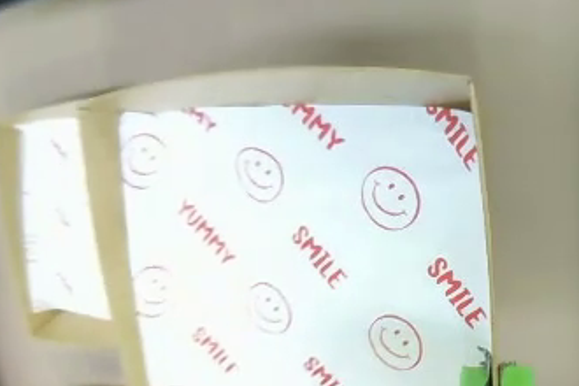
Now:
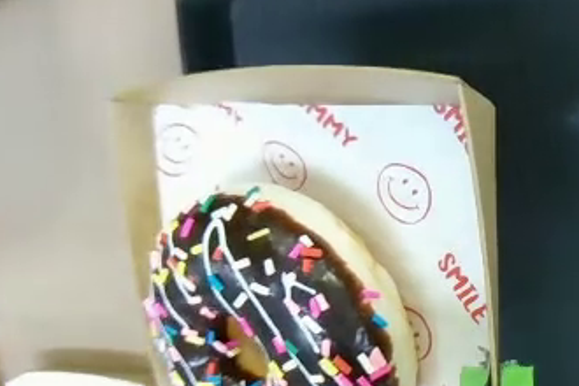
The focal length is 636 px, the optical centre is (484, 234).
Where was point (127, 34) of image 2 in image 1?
[540, 40]
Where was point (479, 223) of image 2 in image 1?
moved
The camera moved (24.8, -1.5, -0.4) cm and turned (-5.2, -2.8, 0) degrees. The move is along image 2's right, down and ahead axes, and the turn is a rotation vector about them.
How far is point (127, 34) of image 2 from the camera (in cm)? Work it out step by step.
In image 1: (540, 40)
Lens distortion: too large to triangulate
Estimated depth: about 31.0 cm
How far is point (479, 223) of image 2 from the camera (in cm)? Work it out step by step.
In image 1: it moved, so can't triangulate
Estimated depth: about 14.6 cm
